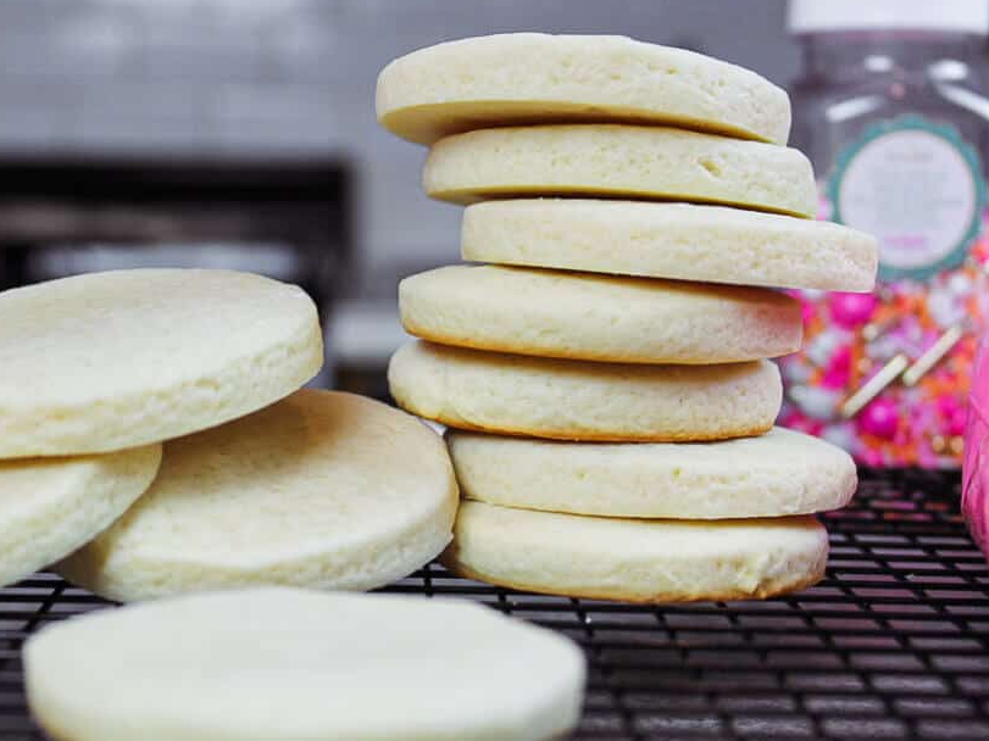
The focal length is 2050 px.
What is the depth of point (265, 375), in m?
0.329
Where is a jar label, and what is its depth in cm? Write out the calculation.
Position in the image: (910, 195)
Edge pixels: (870, 127), (953, 266)
Apparent size = √((953 - 870)² + (266 - 127)²) = 162 px
Actual size ≈ 3.3 cm
Depth = focal length × actual size / apparent size = 2050 × 3.3 / 162 = 41.8 cm
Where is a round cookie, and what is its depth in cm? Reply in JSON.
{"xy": [100, 363], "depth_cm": 32.0}
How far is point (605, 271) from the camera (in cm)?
33.4
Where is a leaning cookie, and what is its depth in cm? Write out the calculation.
Position in the image: (282, 505)
Edge pixels: (57, 569), (446, 464)
Apparent size = √((446 - 57)² + (569 - 464)²) = 403 px
Actual size ≈ 6.5 cm
Depth = focal length × actual size / apparent size = 2050 × 6.5 / 403 = 33.1 cm
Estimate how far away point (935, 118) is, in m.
0.431
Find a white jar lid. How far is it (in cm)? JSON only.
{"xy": [892, 3], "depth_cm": 43.0}
